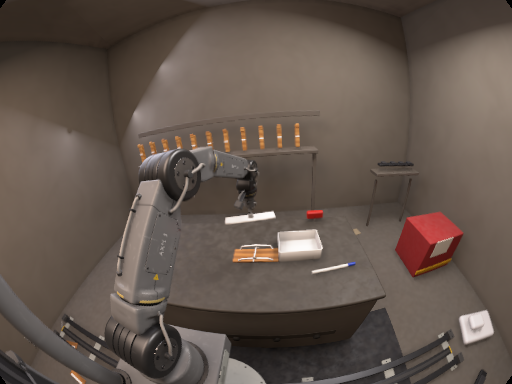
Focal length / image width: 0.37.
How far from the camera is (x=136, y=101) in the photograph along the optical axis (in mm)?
1718

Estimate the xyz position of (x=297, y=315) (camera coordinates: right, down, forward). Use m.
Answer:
(0.163, 0.484, 0.624)

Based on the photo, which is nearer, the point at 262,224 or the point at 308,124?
the point at 262,224

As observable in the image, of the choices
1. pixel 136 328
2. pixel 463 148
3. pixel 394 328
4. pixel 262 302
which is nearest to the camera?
pixel 136 328

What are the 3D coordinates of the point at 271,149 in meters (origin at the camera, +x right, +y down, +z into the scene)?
(0.131, -0.360, 1.578)

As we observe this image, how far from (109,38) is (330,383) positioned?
3446 millimetres

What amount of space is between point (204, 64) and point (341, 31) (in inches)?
56.85

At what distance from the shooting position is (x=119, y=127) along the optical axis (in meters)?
1.854

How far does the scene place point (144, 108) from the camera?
175.6 cm

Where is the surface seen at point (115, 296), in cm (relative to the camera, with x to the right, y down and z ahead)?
(-23.3, 17.3, 22.0)

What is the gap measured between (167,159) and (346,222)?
3.439 ft

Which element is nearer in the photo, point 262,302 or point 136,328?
point 136,328

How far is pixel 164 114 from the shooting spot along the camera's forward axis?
1.788 meters

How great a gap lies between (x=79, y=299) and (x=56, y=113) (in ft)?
5.747

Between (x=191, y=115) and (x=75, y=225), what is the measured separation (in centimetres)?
167.3

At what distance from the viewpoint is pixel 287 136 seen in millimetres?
1836

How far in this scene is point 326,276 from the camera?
718mm

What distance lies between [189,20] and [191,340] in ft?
7.979

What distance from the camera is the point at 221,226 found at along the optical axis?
1.144 meters

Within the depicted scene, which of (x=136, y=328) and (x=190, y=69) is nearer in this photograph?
(x=136, y=328)

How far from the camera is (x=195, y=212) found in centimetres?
229.9

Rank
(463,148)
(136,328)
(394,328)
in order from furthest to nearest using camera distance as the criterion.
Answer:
(463,148), (394,328), (136,328)

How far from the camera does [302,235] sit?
0.939 meters
